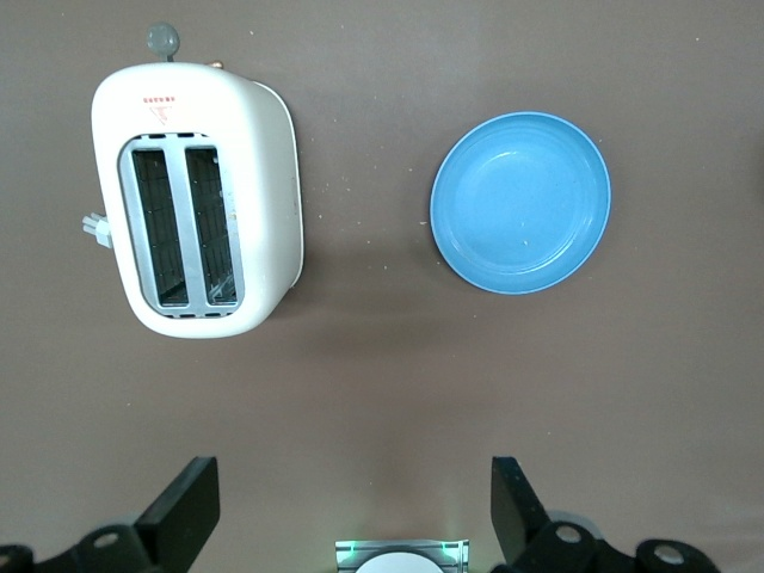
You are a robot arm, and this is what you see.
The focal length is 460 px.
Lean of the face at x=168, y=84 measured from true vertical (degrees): 76
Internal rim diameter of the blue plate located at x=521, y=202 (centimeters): 19
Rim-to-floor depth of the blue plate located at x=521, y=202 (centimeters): 2
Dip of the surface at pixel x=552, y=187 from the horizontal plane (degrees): 2
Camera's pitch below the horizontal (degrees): 73
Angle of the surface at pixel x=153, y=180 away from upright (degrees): 15
